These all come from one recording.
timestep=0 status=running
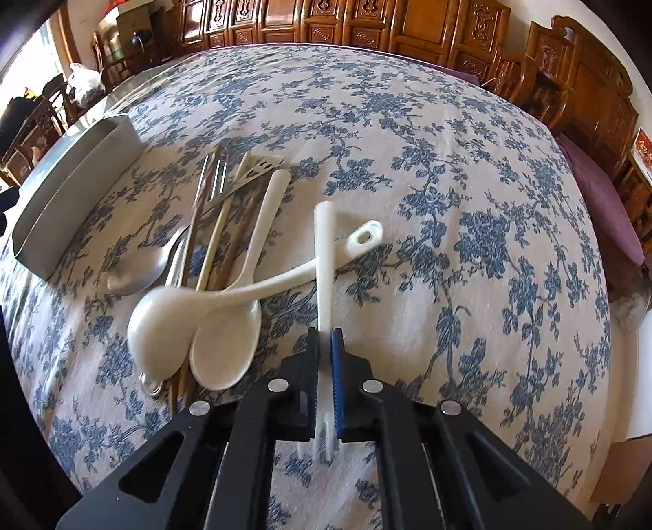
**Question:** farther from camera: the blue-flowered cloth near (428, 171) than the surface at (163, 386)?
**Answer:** yes

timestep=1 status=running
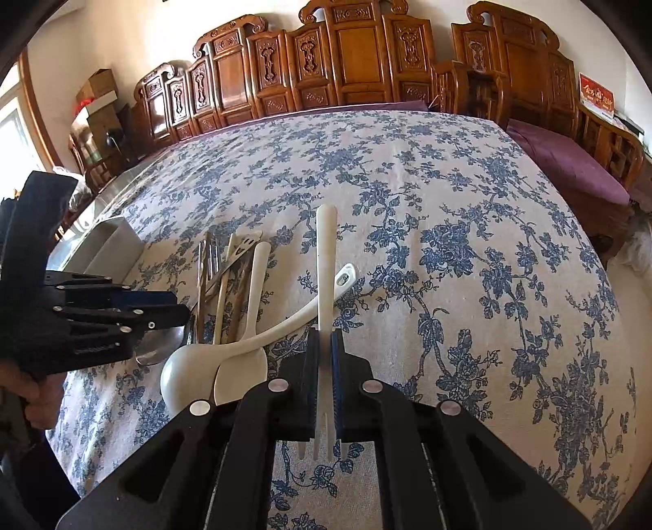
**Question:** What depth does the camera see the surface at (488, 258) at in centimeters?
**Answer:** roughly 17.8 centimeters

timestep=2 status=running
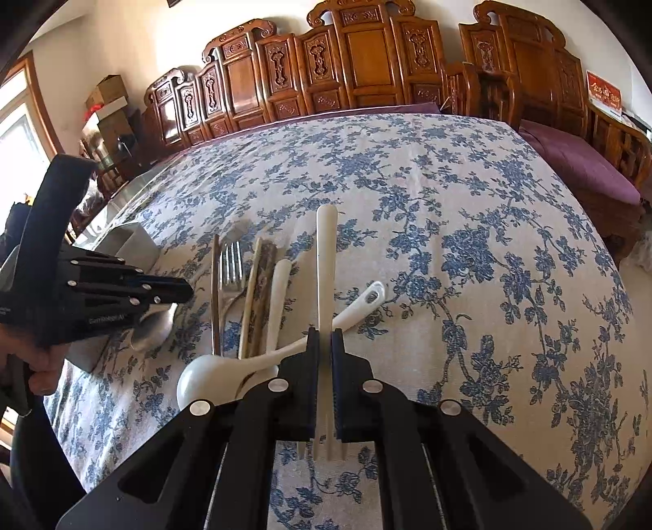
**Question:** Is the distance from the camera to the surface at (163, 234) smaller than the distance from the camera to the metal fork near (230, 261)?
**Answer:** no

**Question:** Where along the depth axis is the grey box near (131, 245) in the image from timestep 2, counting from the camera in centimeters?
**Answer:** roughly 24.4 centimeters

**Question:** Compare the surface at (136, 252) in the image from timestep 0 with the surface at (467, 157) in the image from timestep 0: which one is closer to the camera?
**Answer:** the surface at (136, 252) in the image from timestep 0

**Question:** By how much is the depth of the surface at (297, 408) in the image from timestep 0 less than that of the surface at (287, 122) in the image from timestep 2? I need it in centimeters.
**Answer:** 96.9 centimeters

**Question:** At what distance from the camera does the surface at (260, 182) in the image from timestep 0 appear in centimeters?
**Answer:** roughly 18.2 centimeters

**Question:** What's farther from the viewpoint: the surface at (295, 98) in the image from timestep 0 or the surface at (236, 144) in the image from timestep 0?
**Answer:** the surface at (295, 98) in the image from timestep 0

